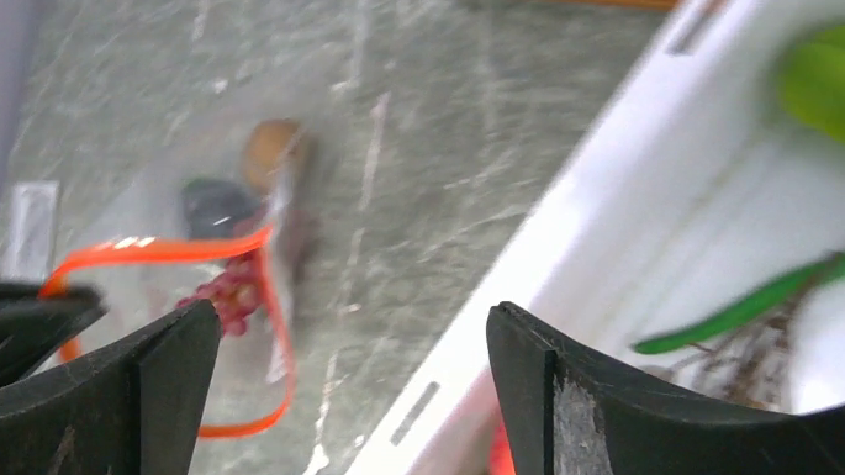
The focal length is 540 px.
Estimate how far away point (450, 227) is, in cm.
40.0
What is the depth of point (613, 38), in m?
0.364
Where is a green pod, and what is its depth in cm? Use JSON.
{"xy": [832, 70], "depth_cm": 27.2}
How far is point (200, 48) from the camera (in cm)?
53.4
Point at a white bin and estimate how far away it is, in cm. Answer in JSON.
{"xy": [704, 196], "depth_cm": 32.8}
